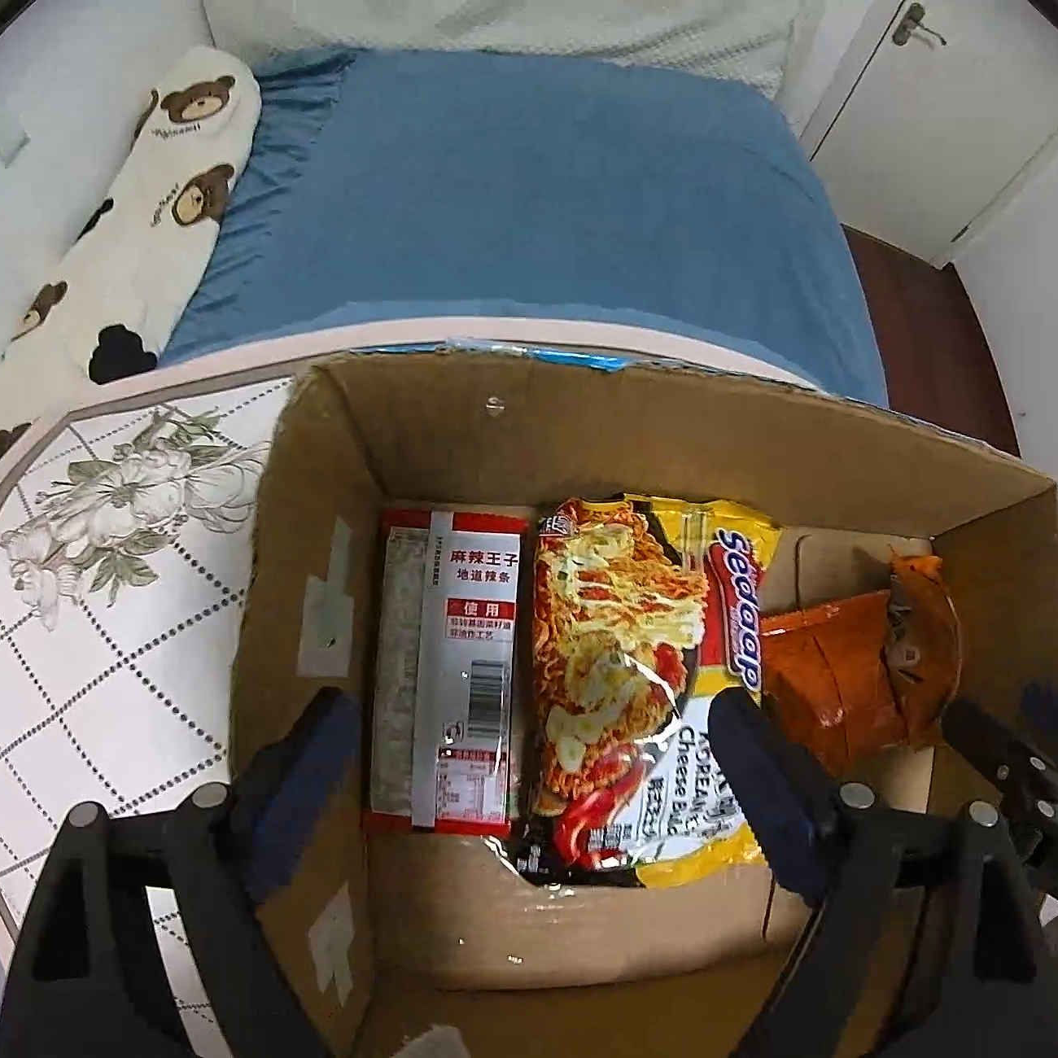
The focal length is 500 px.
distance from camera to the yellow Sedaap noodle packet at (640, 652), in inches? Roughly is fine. 7 in
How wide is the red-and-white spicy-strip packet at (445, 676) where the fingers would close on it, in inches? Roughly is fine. 2 in
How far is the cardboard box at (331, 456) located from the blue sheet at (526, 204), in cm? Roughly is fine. 76 cm
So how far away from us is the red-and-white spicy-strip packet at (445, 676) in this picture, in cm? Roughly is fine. 20 cm
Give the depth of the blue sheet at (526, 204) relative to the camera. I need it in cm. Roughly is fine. 67 cm
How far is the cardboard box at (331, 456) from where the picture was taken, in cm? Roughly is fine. 14 cm
